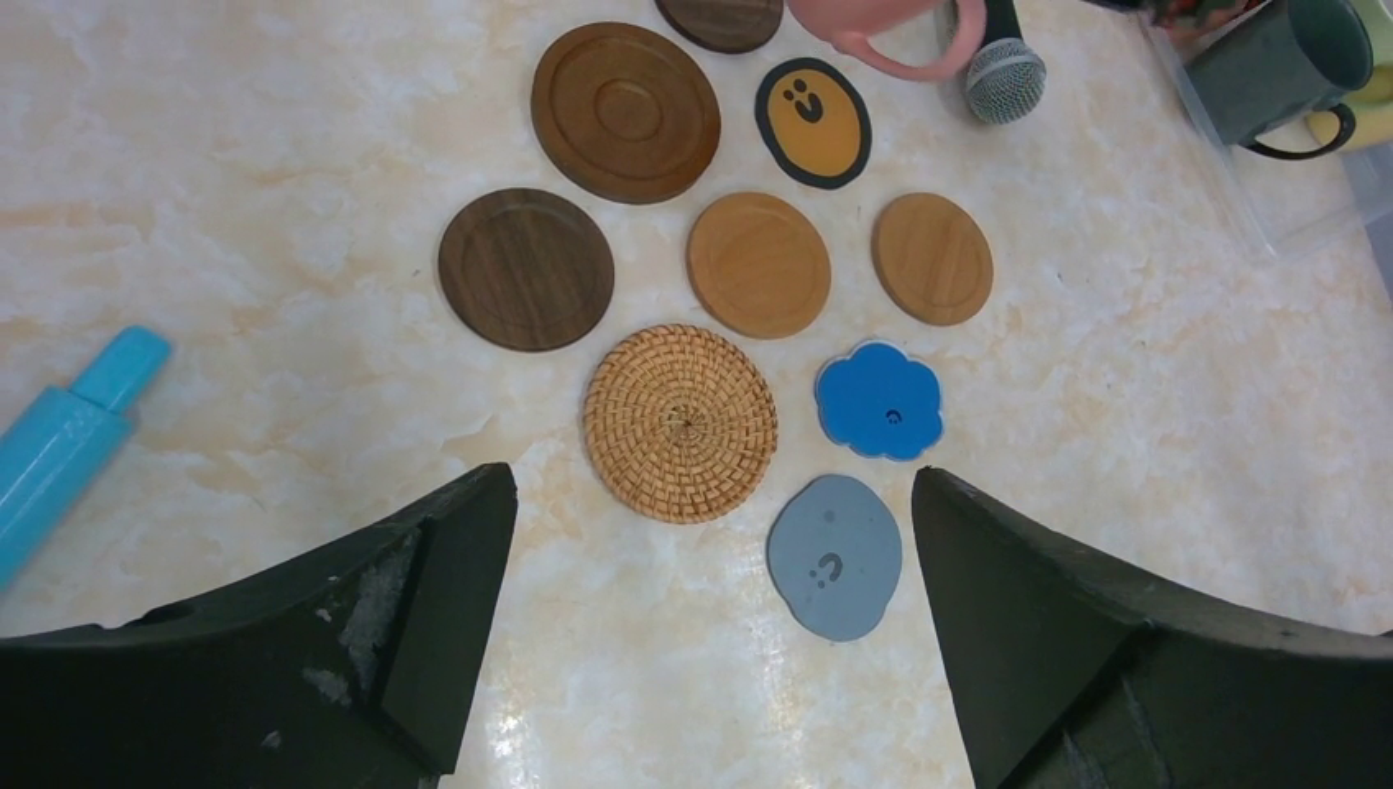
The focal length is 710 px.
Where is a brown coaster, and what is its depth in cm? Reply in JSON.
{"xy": [679, 401], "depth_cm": 38.3}
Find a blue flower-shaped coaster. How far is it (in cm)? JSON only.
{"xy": [878, 390], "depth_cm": 42.9}
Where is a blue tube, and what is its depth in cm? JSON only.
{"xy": [69, 431], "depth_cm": 27.3}
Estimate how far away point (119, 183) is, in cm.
32.1
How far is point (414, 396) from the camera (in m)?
0.345
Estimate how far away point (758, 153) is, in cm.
43.9
